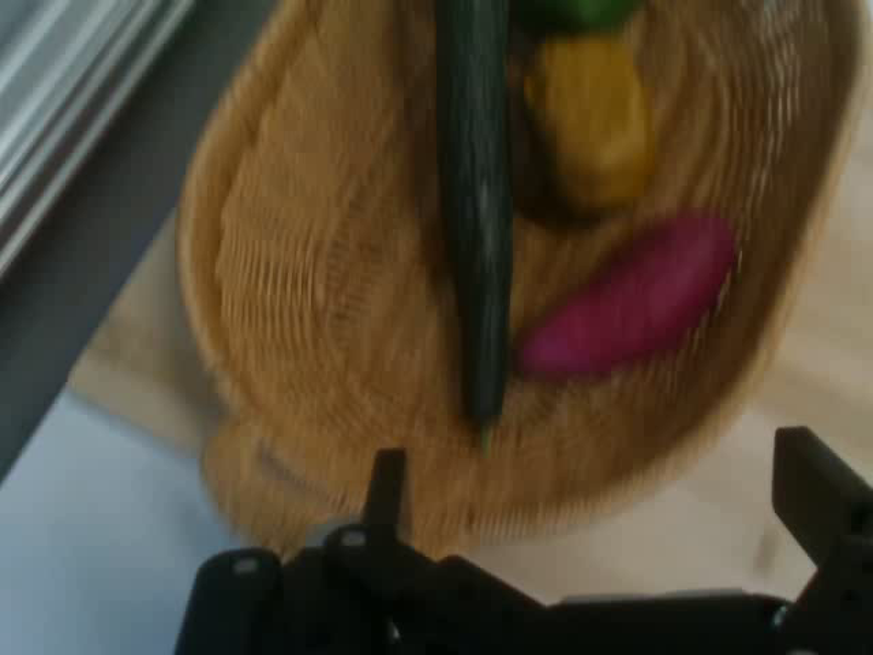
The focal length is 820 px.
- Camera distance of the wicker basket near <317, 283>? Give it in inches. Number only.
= 16.2
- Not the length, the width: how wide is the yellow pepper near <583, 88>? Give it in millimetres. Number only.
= 51
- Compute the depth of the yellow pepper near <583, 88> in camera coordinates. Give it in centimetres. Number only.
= 38.2
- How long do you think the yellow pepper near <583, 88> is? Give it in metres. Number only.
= 0.086
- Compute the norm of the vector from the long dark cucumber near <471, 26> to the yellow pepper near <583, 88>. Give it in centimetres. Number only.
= 5.8
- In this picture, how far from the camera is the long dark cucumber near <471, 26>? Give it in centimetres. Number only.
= 37.8
